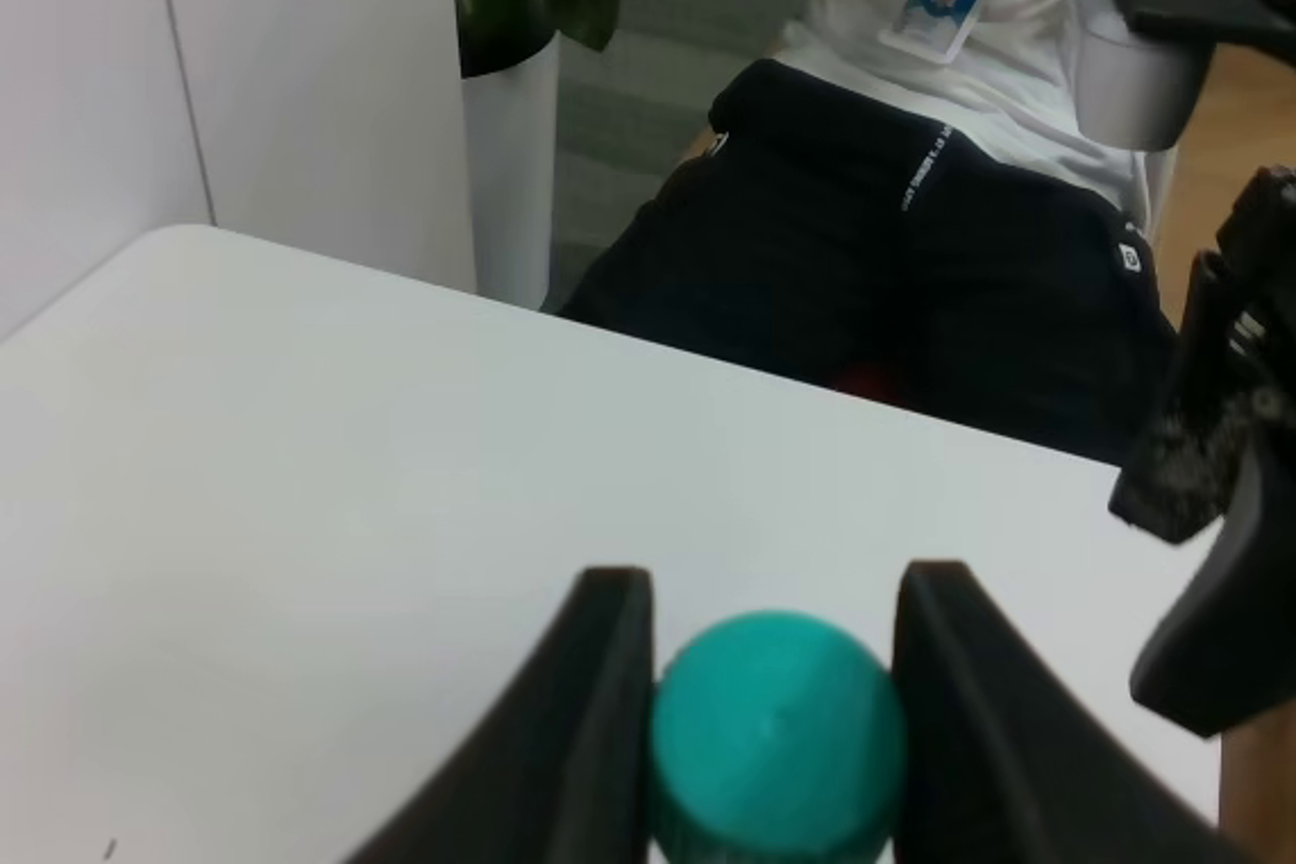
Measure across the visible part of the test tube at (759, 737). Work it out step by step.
True span ≈ 2.0 cm
Edges: (652, 737), (904, 737)
Span in pixels = 904 - 652 = 252 px
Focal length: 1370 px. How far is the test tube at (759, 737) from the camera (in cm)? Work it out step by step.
Depth = focal length × true span / span in pixels = 1370 × 2.0 / 252 = 10.9 cm
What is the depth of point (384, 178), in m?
0.889
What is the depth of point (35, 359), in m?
0.638
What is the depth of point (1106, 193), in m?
0.976
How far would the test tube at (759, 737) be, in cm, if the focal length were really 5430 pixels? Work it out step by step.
Depth = focal length × true span / span in pixels = 5430 × 2.0 / 252 = 43.1 cm
